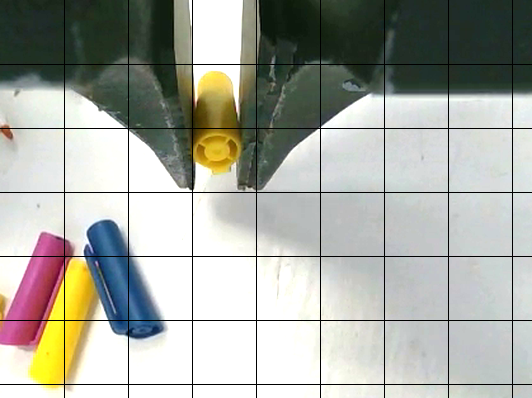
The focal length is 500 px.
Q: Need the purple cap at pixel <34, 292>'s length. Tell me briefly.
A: Roughly 3.9 cm.
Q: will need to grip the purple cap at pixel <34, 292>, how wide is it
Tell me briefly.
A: Close to 1.3 cm.
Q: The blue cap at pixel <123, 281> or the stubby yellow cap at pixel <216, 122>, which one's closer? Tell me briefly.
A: The stubby yellow cap, by the look of it.
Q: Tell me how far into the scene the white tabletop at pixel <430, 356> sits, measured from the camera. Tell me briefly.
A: Close to 12.7 cm.
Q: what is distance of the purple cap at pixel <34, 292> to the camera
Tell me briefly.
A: The camera is 17.0 cm from the purple cap at pixel <34, 292>.
